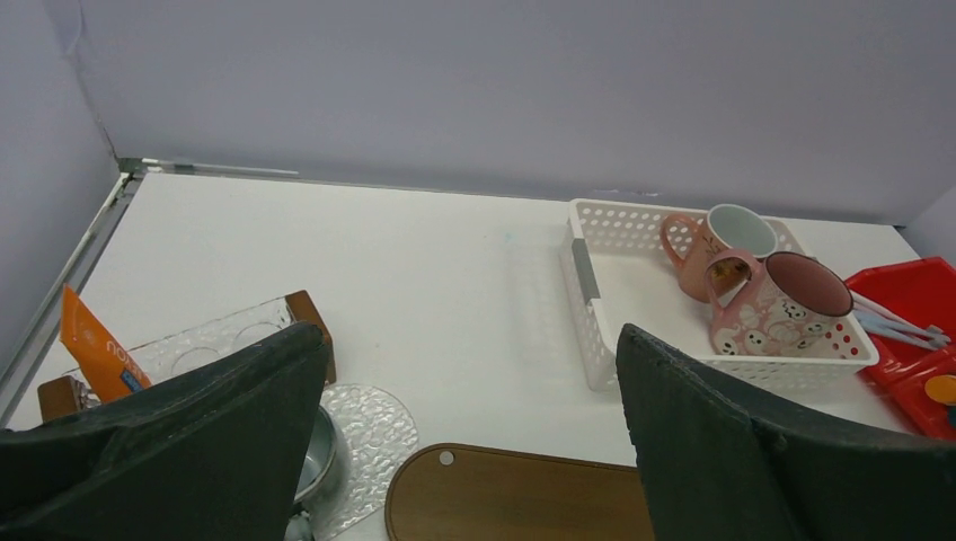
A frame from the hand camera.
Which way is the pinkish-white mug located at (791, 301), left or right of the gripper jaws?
right
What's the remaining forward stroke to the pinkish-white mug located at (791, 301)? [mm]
191 millimetres
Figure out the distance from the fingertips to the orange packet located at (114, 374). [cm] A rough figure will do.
30 centimetres
